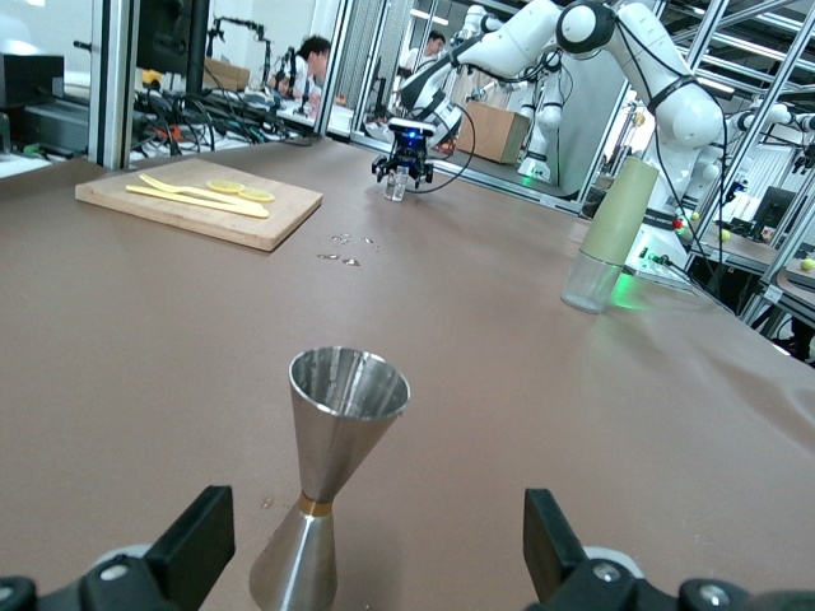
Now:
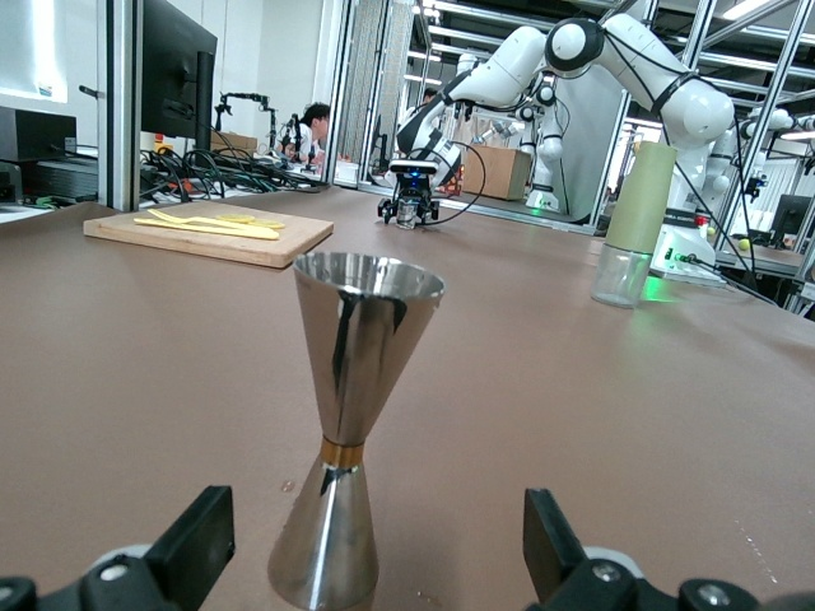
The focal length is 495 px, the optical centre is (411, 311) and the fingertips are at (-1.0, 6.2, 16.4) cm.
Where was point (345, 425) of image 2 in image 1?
[320, 488]
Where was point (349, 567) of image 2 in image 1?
[314, 588]
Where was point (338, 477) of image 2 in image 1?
[310, 523]
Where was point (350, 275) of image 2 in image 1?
[333, 377]
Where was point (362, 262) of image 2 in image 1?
[345, 356]
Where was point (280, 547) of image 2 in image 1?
[260, 568]
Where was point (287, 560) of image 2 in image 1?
[265, 579]
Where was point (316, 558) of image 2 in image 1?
[288, 582]
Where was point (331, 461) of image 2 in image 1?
[306, 511]
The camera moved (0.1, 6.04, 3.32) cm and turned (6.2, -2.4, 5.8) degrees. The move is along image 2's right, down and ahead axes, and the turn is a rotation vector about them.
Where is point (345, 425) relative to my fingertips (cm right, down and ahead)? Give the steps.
Match in image 1: (320, 488)
Lens distortion: small
Without the rotation = (320, 488) rotated by (-6.2, 2.4, -5.8) degrees = (359, 557)
Shift in y = 557 - 425 = 132 px
Pixels from centre = 557 - 311 = 246 px
Depth = (focal length * move down - pixels from centre * move ahead) / shift = (495 * 6.04 - 246 * 3.32) / 132 = (2989.8 - 816.72) / 132 = 2173.08 / 132 = 16.5 cm
Right of the camera = (x - centre x) * depth / focal length = (345 - 411) * 16.5 / 495 = -2.2 cm
Down from the camera = (y - centre y) * depth / focal length = (425 - 311) * 16.5 / 495 = 3.8 cm
Offset = (right, down, depth) - fingertips = (-2.2, 3.8, 16.5) - (-1.0, 6.2, 16.4) = (-1.2, -2.4, 0.1) cm
Between the fingers? no
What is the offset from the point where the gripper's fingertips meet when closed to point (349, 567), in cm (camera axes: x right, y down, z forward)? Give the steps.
Match in image 1: (314, 588)
Lens distortion: small
Without the rotation = (314, 588) rotated by (-6.2, 2.4, -5.8) degrees = (362, 669)
Shift in y = 669 - 567 = 102 px
Pixels from centre = 669 - 311 = 358 px
Depth = (focal length * move down - pixels from centre * move ahead) / shift = (495 * 6.04 - 358 * 3.32) / 102 = (2989.8 - 1188.56) / 102 = 1801.24 / 102 = 17.7 cm
Right of the camera = (x - centre x) * depth / focal length = (349 - 411) * 17.7 / 495 = -2.2 cm
Down from the camera = (y - centre y) * depth / focal length = (567 - 311) * 17.7 / 495 = 9.2 cm
Offset = (right, down, depth) - fingertips = (-2.2, 9.2, 17.7) - (-1.0, 6.2, 16.4) = (-1.2, 3.0, 1.3) cm
Between the fingers? no
